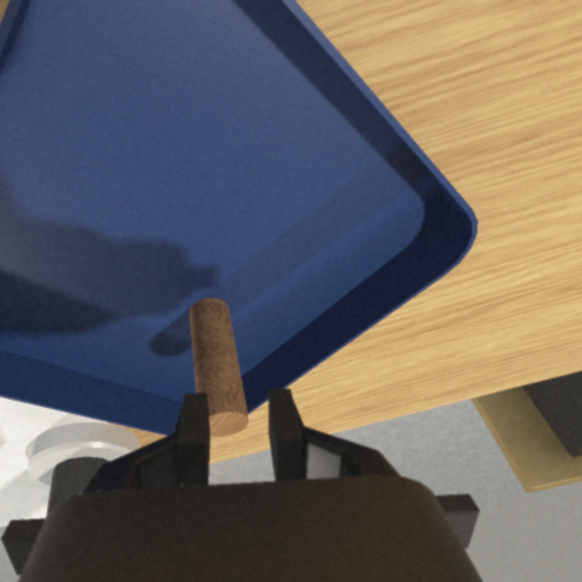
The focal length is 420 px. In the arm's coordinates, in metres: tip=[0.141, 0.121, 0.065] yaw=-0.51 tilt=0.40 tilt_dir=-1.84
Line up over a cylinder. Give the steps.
Cylinder: at (217, 366)
Where the gripper would land: (209, 235)
Gap right in the image ≈ -0.005 m
Gap up in the image ≈ -0.045 m
Image right, in the arm's axes = (cos(yaw), sin(yaw)) = (cos(-0.51), sin(-0.51)) = (0.873, -0.488)
Image up, in the arm's axes = (-sin(yaw), cos(yaw)) = (0.488, 0.873)
Move = gap right · image right + gap up · image up = -0.005 · (0.873, -0.488) + (-0.045) · (0.488, 0.873) = (-0.026, -0.037) m
New position = tip + move = (0.141, 0.121) + (-0.026, -0.037) = (0.115, 0.084) m
Length of the move = √((-0.026)² + (-0.037)²) = 0.045 m
Lined up already (within 0.02 m)? 0.045 ≥ 0.02, so no
